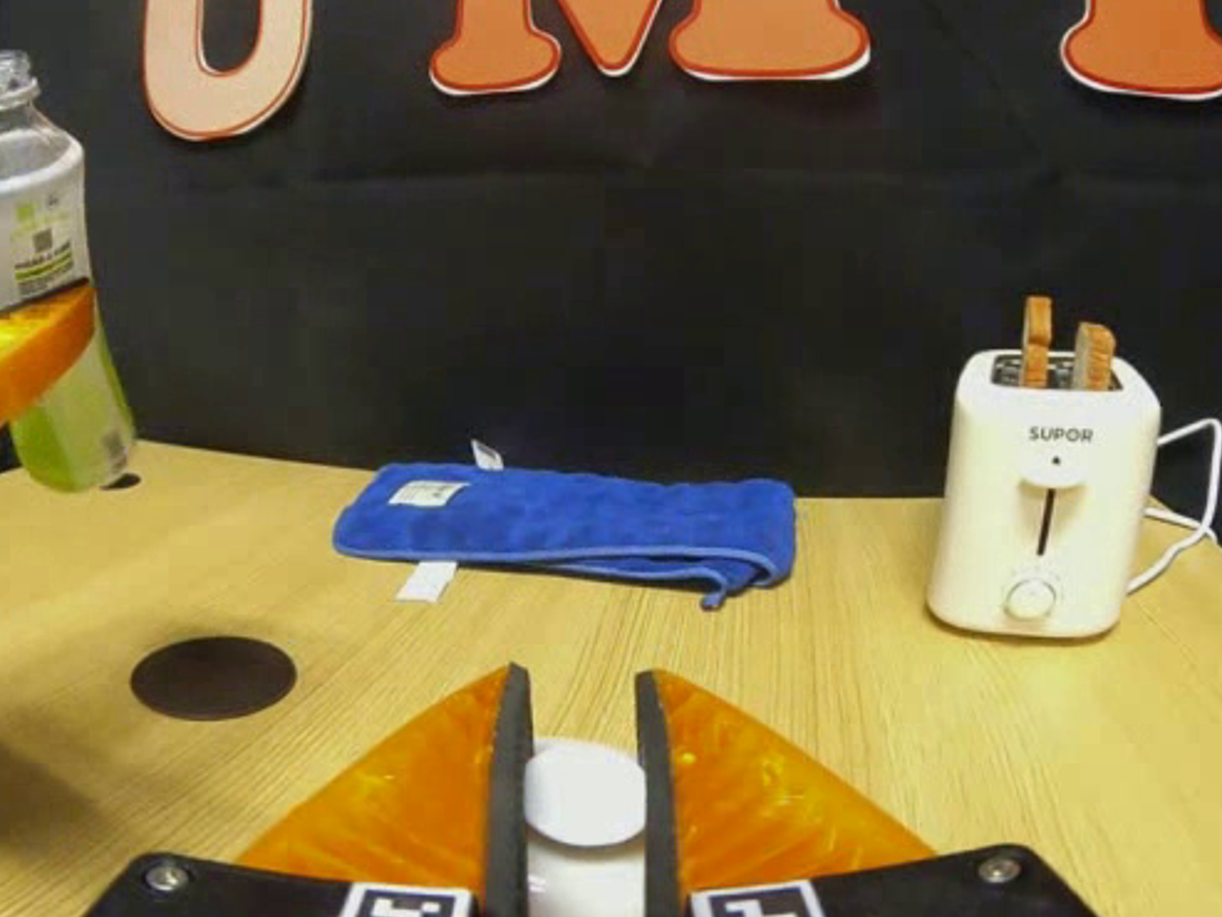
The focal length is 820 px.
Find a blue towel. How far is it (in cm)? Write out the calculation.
Pixel: (603, 526)
Endpoints: (338, 524), (791, 546)
Apparent span = √((791 - 338)² + (546 - 524)²) = 454 px
Physical span ≈ 34.1 cm
Distance from the camera = focal length × physical span / apparent span = 820 × 34.1 / 454 = 61.6 cm
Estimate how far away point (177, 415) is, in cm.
84.5
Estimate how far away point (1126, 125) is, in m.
0.460
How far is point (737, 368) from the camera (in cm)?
63.6
